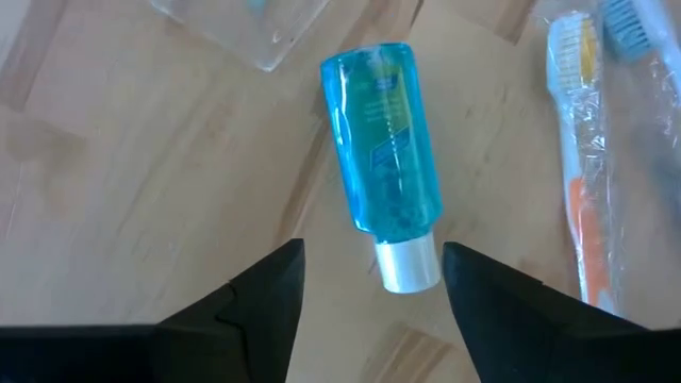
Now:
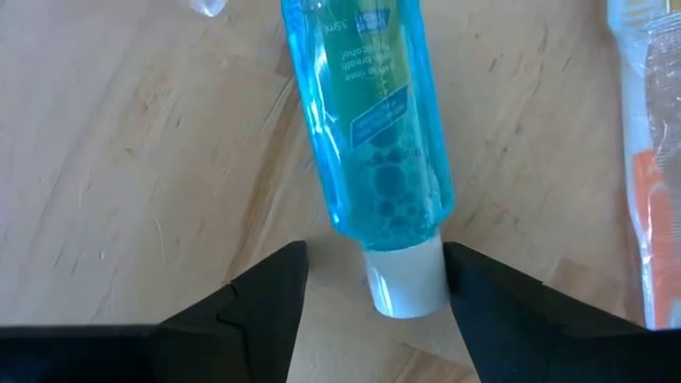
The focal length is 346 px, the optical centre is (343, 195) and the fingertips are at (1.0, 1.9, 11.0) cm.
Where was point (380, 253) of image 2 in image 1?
[389, 245]
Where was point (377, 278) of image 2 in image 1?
[385, 263]
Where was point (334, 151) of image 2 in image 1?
[357, 171]
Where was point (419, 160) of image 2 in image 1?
[417, 178]
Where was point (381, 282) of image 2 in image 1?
[388, 266]
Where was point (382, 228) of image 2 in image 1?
[391, 226]
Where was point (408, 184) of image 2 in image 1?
[409, 195]
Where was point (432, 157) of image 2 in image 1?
[426, 177]
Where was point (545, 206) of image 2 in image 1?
[507, 217]
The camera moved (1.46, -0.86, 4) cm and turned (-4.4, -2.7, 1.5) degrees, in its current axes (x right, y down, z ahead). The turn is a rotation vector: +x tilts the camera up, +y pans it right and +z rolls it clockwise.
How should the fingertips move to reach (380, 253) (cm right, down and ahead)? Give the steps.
Match in image 1: (389, 245)
Lens distortion: small
Without the rotation = (389, 245) rotated by (4.4, 2.7, -1.5) degrees = (406, 217)
Parallax in y = 217 - 253 = -36 px
Pixels from centre = 217 - 195 = 22 px
Depth = (focal length * move down - pixels from centre * move ahead) / parallax = (346 * (-0.86) - 22 * 4) / (-36) = (-297.56 - 88) / (-36) = -385.56 / (-36) = 10.7 cm
Right of the camera = (x - centre x) * depth / focal length = (380 - 343) * 10.7 / 346 = 1.1 cm
Down from the camera = (y - centre y) * depth / focal length = (253 - 195) * 10.7 / 346 = 1.8 cm
From the fingertips = (right, down, depth) - fingertips = (1.1, 1.8, 10.7) - (1.0, 1.9, 11.0) = (0.1, -0.1, -0.3) cm
Would closing now pinch that exact spot? yes
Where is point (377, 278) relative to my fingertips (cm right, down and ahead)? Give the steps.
Match in image 1: (385, 263)
Lens distortion: small
Without the rotation = (385, 263) rotated by (4.4, 2.7, -1.5) degrees = (402, 235)
Parallax in y = 235 - 278 = -43 px
Pixels from centre = 235 - 195 = 40 px
Depth = (focal length * move down - pixels from centre * move ahead) / parallax = (346 * (-0.86) - 40 * 4) / (-43) = (-297.56 - 160) / (-43) = -457.56 / (-43) = 10.6 cm
Right of the camera = (x - centre x) * depth / focal length = (377 - 343) * 10.6 / 346 = 1.0 cm
Down from the camera = (y - centre y) * depth / focal length = (278 - 195) * 10.6 / 346 = 2.5 cm
From the fingertips = (right, down, depth) - fingertips = (1.0, 2.5, 10.6) - (1.0, 1.9, 11.0) = (0.0, 0.6, -0.4) cm
Would closing now pinch that exact spot? yes
